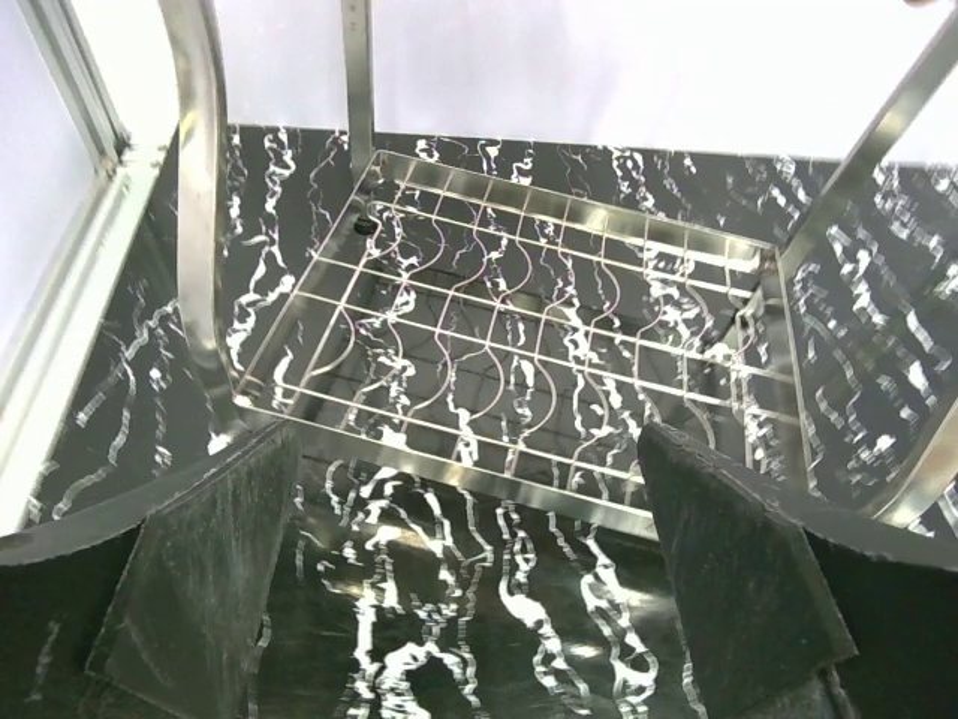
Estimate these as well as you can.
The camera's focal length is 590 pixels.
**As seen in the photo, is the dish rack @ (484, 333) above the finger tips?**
Yes.

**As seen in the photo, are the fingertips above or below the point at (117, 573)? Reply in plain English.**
The fingertips appear above the point at (117, 573) in the photo.

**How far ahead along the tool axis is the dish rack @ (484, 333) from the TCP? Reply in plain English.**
Looks like 11 inches.

